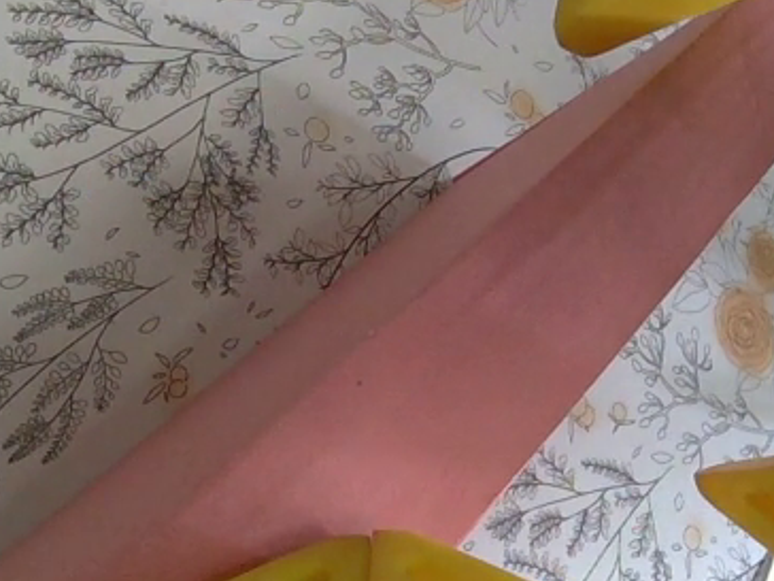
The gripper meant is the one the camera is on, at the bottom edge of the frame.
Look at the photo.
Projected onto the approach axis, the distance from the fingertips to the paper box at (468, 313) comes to 0.032 m.
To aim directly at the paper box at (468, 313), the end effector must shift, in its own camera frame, up.
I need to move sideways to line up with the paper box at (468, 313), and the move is 0.015 m right.
